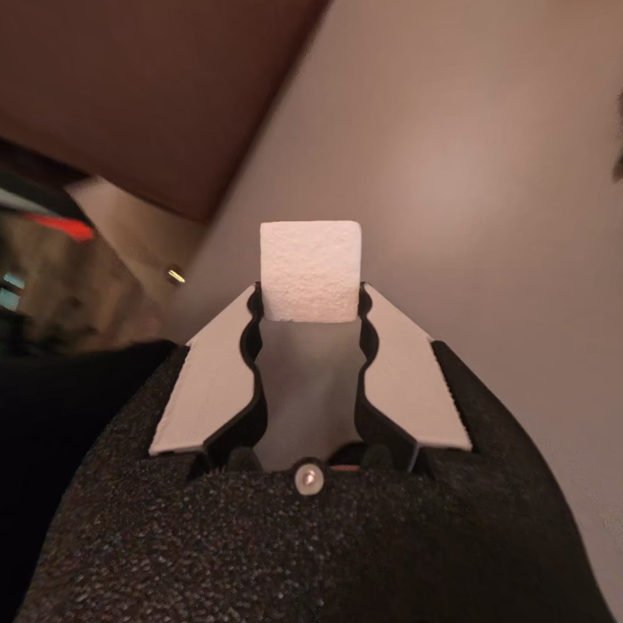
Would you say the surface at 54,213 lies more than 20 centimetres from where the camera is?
no
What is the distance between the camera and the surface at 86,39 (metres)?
0.216 metres
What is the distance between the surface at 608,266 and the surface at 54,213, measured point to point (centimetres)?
33.4 centimetres
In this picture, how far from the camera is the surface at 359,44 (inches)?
11.0 inches
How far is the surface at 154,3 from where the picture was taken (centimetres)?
22.9 centimetres
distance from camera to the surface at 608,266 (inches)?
7.0 inches
